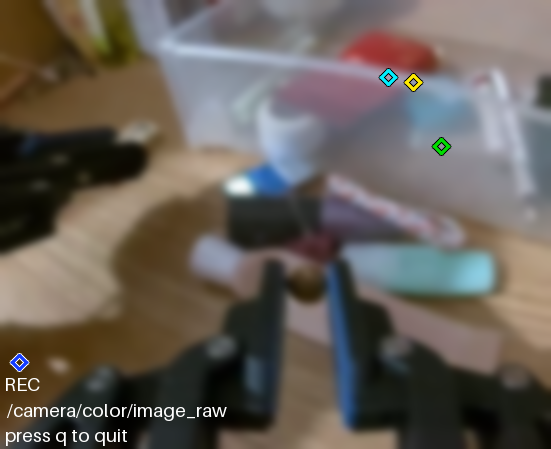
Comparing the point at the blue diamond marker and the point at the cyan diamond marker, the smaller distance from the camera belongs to the point at the cyan diamond marker.
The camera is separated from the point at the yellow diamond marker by 13.5cm.
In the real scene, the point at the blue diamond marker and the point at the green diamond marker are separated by 24.6cm, point to point.
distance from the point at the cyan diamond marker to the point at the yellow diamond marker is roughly 1.1cm
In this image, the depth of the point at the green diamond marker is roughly 15.3cm.
